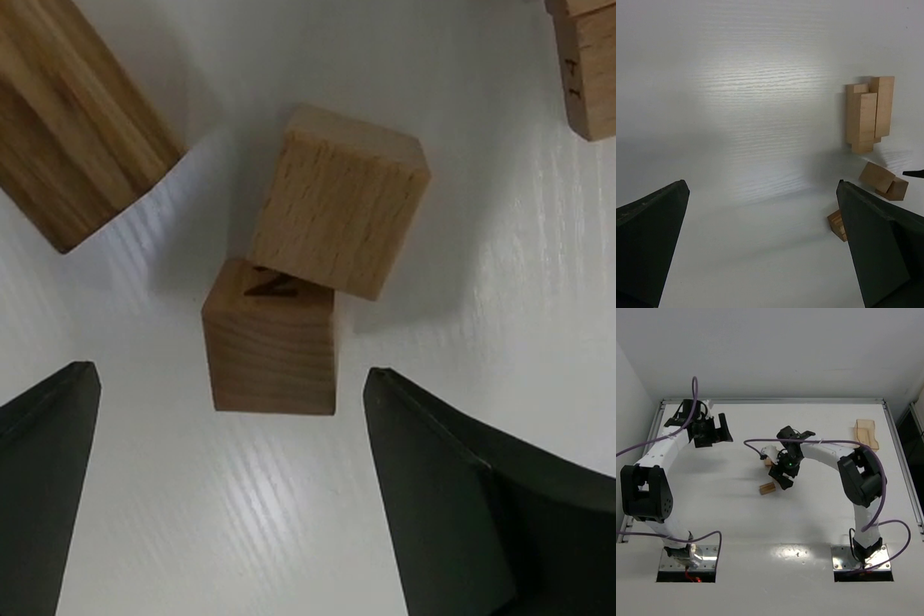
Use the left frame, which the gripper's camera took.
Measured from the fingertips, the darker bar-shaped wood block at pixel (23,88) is 8.1cm away.
